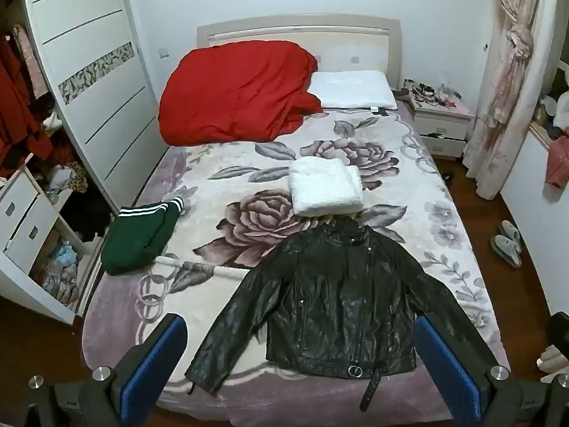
The folded white garment at [325, 193] has a width of 0.26 metres.
Taking depth into account, the bed at [191, 181] and the folded white garment at [325, 193] are 0.62 metres apart.
As for the white pillow at [353, 89] and the bed at [191, 181], the farther away is the white pillow.
Of the two, the red quilt at [239, 92] and the nightstand at [442, 121], the farther is the nightstand.
The segment joining the black leather jacket at [333, 297] and the nightstand at [442, 121] has a length of 1.54 metres.
